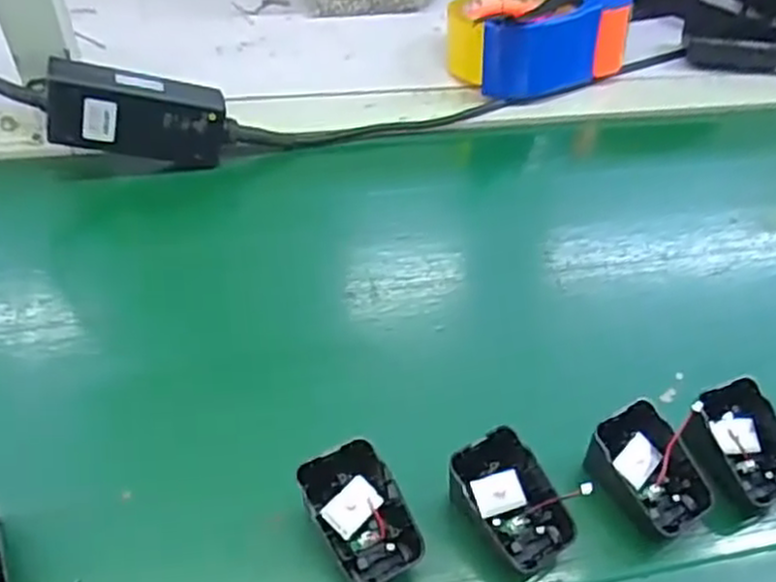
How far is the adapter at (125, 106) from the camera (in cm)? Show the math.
Endpoints: (46, 98), (227, 133)
True size ~ 13.0 cm
Apparent size = sqrt((227 - 46)**2 + (133 - 98)**2) = 184 px
Focal length ~ 740 px
Depth = focal length * true size / apparent size = 740 * 13.0 / 184 = 52.3 cm
